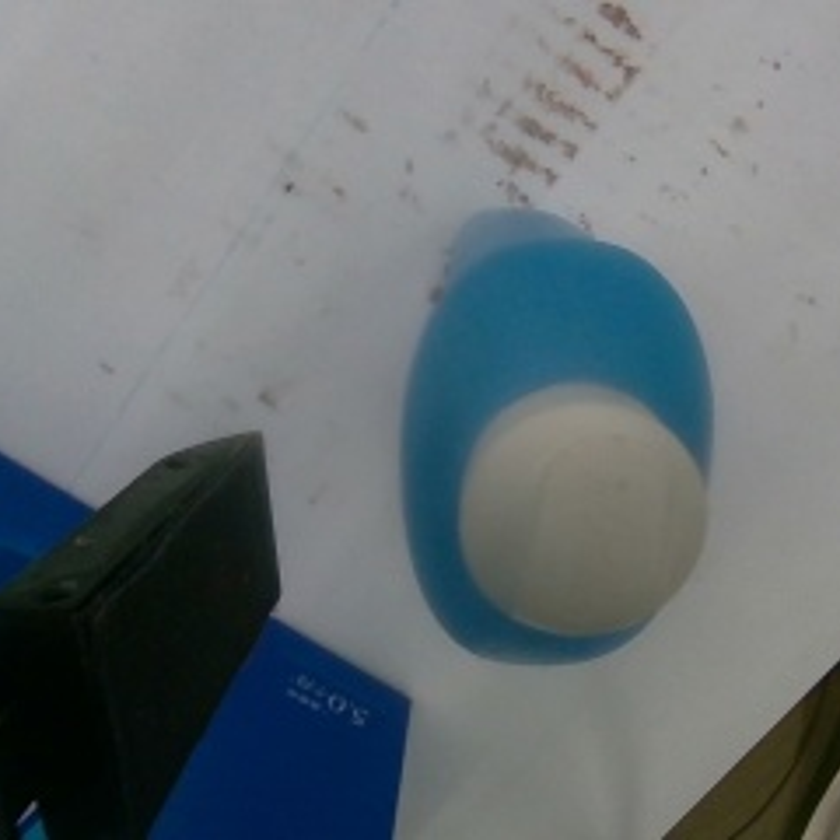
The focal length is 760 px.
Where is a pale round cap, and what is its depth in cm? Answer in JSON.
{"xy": [582, 488], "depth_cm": 9.1}
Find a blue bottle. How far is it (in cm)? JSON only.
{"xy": [558, 393], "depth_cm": 10.2}
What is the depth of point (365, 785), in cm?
25.9
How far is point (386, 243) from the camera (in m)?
0.27
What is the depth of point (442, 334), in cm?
12.6
